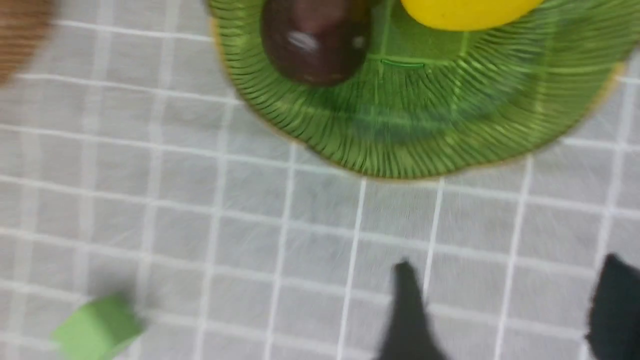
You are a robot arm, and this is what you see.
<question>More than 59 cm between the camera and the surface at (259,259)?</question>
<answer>No.</answer>
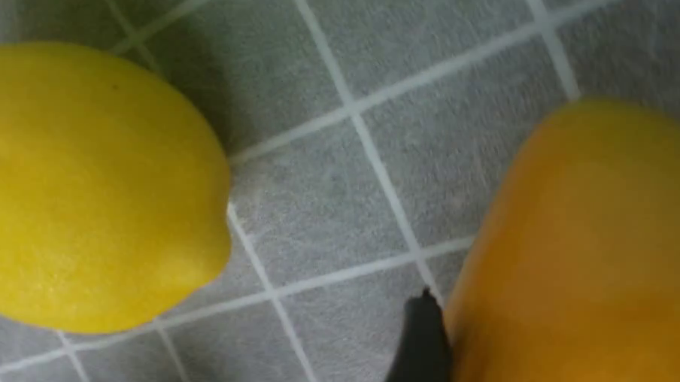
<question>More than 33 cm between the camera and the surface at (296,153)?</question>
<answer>No.</answer>
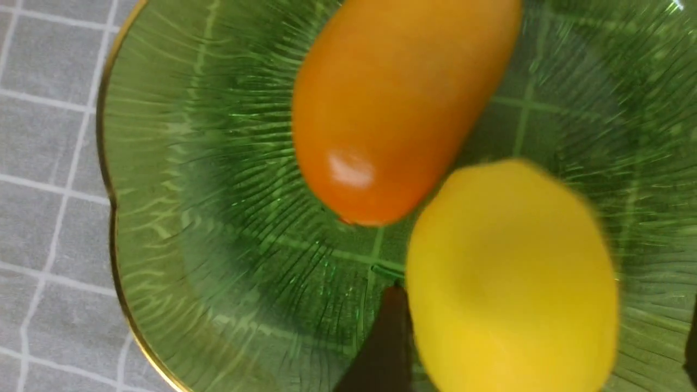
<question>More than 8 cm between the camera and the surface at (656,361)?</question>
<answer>Yes.</answer>
